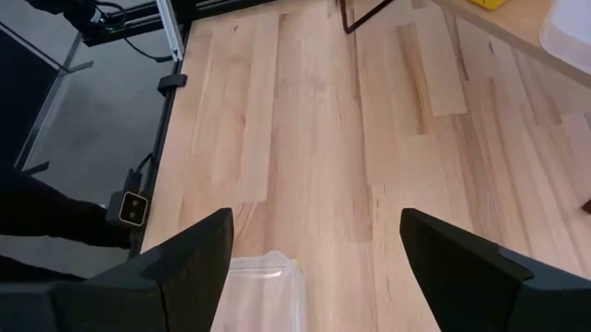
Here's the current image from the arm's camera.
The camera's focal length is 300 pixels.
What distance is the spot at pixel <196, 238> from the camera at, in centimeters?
About 8 cm.
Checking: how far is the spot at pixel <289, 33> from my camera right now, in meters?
About 0.54 m.
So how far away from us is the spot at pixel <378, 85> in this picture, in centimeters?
About 45 cm.
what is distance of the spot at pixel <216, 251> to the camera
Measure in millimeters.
About 85 mm.
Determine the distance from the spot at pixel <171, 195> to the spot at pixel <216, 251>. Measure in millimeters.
About 418 mm.
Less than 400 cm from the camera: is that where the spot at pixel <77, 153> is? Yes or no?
Yes.
